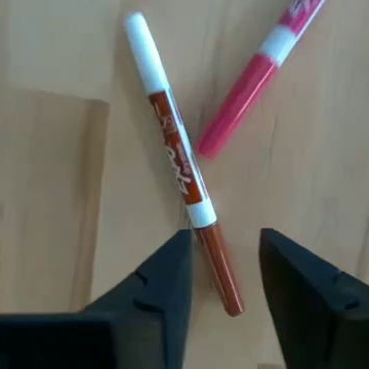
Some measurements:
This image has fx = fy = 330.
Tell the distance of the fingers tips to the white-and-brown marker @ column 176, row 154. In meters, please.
Around 0.046m, I'd say.
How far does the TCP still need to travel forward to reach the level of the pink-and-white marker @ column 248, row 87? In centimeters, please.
Looks like 4.2cm.
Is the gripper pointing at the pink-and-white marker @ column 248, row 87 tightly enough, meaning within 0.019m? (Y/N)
N
